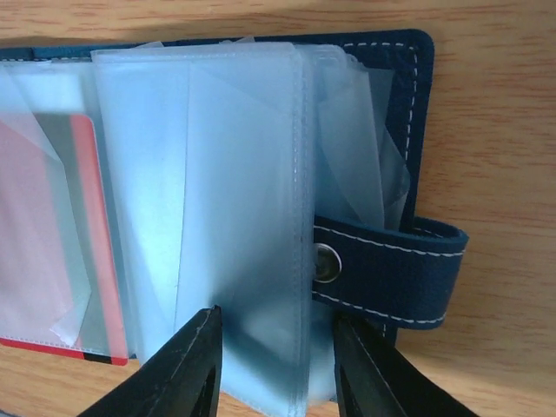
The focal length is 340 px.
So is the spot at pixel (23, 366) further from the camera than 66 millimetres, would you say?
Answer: Yes.
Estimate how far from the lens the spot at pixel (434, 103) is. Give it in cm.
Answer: 7.4 centimetres.
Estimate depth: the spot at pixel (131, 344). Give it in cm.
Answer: 11.4 centimetres.
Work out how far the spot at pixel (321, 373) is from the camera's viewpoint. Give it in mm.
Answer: 91 millimetres.
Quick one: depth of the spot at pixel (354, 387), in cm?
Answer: 6.8 centimetres.
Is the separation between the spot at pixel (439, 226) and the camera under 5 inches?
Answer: Yes.
